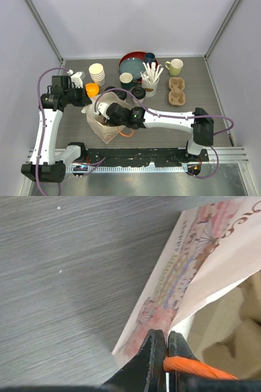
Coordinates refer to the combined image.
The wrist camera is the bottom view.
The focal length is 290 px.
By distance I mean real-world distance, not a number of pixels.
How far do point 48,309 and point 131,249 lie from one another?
12.4cm

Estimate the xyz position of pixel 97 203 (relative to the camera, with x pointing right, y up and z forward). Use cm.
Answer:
(-3.9, 10.8, 35.6)

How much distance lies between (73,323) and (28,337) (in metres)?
0.052

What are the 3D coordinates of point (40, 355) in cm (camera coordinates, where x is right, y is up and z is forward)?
(-10.7, -7.5, 36.6)

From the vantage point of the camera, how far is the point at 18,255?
347 millimetres

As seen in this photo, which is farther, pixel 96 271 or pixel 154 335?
pixel 96 271

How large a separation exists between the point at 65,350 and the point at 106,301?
79 mm

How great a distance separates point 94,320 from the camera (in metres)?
0.374

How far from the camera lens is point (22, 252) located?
13.68 inches

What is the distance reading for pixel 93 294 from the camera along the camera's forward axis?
14.53 inches

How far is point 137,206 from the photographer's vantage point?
365mm

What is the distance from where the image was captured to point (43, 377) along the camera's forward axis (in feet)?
1.215

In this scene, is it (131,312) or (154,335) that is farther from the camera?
(131,312)

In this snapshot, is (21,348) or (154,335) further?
(21,348)

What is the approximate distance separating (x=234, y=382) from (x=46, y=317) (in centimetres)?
34.8

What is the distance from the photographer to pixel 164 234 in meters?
0.376

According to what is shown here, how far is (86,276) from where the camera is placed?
36.5 centimetres
